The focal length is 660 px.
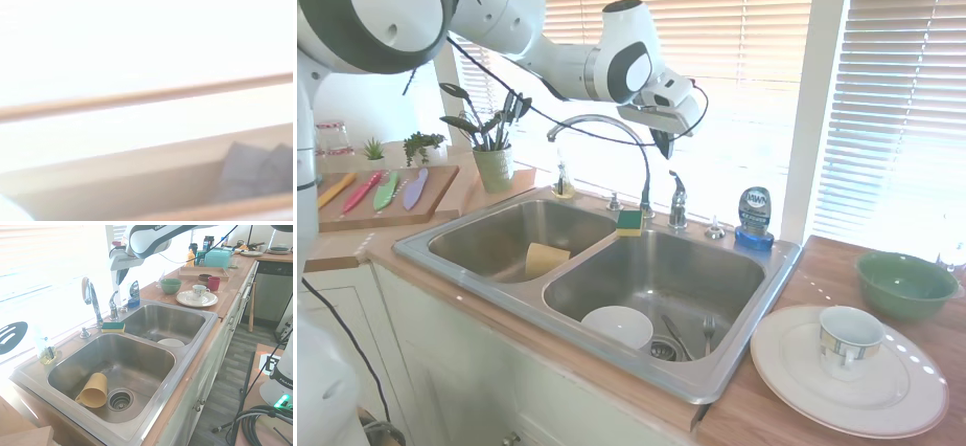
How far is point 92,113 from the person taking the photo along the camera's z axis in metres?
0.51

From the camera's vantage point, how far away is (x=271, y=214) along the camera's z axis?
0.38 meters

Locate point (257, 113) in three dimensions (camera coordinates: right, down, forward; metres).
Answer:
(0.088, 0.003, 0.517)

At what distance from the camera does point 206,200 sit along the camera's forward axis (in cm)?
56.9

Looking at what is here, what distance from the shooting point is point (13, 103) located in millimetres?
502

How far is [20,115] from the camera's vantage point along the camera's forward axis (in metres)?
0.50

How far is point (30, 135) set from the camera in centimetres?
52.5

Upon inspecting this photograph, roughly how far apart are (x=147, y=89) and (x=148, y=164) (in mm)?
78

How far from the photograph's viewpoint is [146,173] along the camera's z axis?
1.800 feet

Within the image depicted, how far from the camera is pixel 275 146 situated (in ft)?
1.76

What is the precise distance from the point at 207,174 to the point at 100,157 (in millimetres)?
90

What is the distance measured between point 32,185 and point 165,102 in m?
0.13

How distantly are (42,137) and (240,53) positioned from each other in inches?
6.61

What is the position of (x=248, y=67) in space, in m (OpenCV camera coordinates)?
(0.076, -0.032, 0.487)

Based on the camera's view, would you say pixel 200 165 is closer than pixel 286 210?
No

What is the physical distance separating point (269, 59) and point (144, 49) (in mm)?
93

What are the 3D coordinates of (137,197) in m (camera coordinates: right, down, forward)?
(-0.007, 0.073, 0.565)

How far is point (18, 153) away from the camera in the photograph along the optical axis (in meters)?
0.54

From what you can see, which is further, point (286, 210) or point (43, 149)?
point (43, 149)

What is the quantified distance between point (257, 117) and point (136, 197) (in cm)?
12.6

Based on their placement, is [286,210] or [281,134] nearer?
[286,210]
